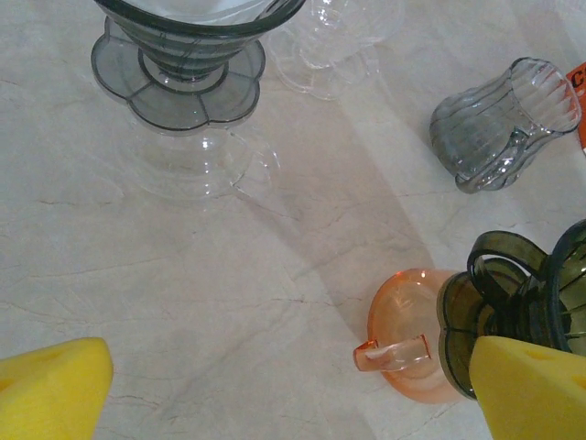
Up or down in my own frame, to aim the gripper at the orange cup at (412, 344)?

In gripper coordinates, pointing straight at the orange cup at (412, 344) requires the gripper to move down.

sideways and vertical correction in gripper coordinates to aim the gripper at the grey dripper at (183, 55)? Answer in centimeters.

It's 4.6 cm to the left and 6.9 cm up in the gripper's frame.

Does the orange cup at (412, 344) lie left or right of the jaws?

The answer is right.

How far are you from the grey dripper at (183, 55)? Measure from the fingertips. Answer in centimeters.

Looks like 13.3 cm.

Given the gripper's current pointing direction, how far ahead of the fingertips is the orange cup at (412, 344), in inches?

3.9 in more.

